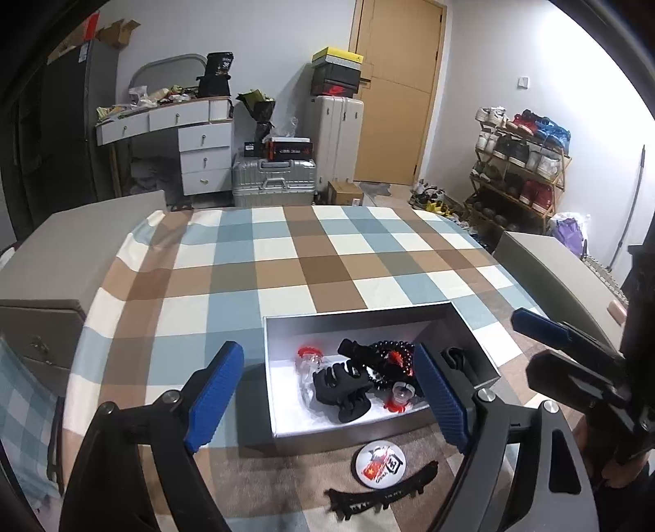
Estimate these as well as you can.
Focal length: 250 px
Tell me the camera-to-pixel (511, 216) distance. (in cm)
About 127.8 centimetres
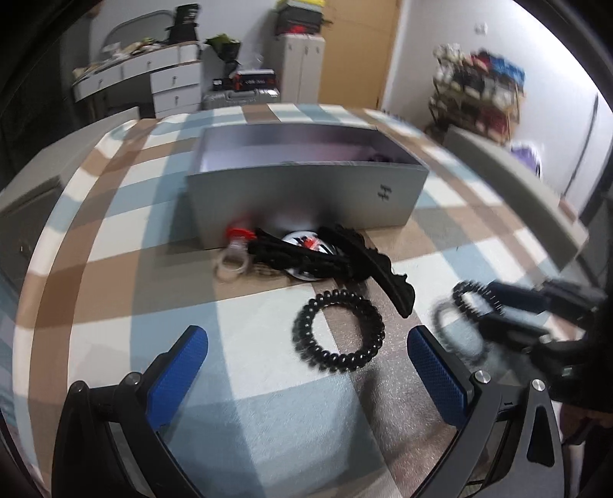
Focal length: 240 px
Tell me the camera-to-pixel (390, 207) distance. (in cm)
About 18.7 centimetres
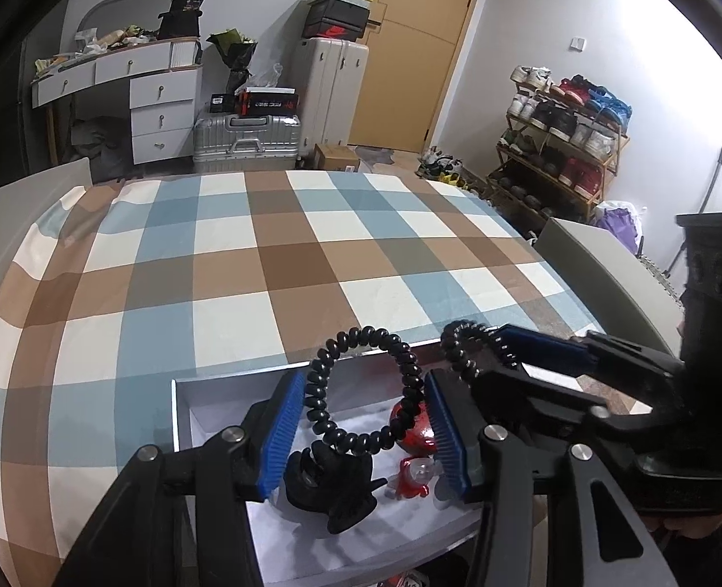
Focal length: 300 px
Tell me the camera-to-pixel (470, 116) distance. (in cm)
About 188.8 centimetres
